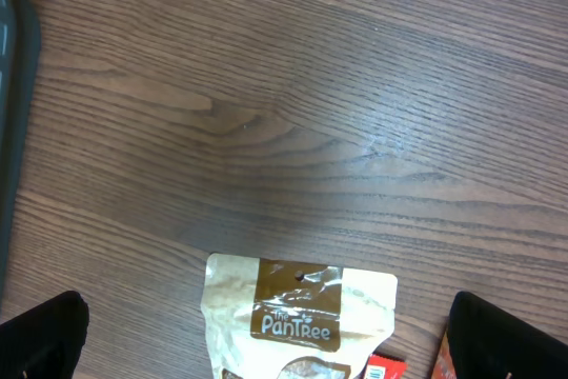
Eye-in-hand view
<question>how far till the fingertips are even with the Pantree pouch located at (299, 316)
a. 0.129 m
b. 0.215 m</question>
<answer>a.</answer>
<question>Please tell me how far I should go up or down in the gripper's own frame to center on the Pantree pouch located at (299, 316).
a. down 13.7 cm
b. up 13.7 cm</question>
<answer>a.</answer>
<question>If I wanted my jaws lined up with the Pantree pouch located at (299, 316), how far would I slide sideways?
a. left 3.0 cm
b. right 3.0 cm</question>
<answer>b.</answer>
